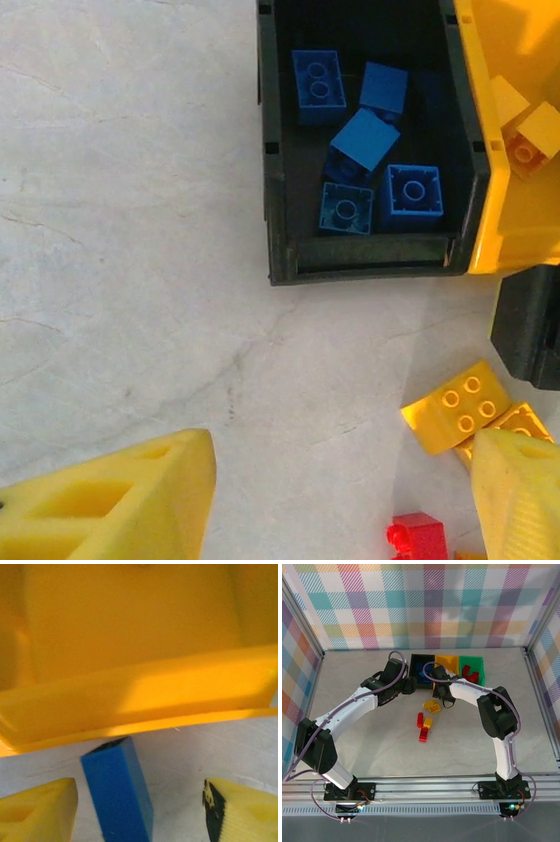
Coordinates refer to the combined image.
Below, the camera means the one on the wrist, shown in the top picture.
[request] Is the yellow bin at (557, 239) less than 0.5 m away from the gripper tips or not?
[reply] Yes.
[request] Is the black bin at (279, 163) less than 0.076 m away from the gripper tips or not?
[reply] No.
